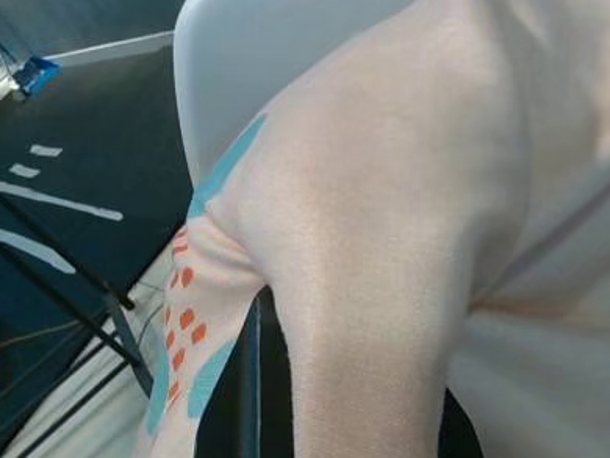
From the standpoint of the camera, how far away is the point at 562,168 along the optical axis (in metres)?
0.11

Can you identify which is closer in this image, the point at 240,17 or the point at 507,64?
the point at 507,64

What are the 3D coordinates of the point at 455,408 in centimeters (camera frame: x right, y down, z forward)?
(1.6, 1.9, 6.9)

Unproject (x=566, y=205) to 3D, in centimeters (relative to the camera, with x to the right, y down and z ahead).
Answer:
(4.4, -0.4, 11.1)

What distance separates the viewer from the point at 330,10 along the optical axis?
0.43 meters

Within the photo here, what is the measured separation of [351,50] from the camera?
116 mm

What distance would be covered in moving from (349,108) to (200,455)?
2.09 inches

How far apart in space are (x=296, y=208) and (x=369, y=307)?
0.02 meters

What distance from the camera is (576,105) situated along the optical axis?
116 millimetres

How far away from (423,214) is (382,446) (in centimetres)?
2.8

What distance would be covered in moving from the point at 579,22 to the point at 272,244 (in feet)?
0.27

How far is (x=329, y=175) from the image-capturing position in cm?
8.2

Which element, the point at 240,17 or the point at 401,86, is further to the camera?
the point at 240,17

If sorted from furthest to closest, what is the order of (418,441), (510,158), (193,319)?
(193,319) > (510,158) > (418,441)

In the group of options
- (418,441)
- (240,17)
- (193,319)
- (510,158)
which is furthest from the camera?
(240,17)

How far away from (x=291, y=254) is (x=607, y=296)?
0.07 meters

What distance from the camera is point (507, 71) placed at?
4.09 inches

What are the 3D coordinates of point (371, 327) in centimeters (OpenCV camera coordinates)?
(0.7, 1.1, 6.9)

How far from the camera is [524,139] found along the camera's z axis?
0.339 ft

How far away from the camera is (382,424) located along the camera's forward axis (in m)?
0.07

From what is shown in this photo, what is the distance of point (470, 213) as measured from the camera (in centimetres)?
8.4

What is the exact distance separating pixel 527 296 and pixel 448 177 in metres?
0.04

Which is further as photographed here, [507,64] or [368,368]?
[507,64]
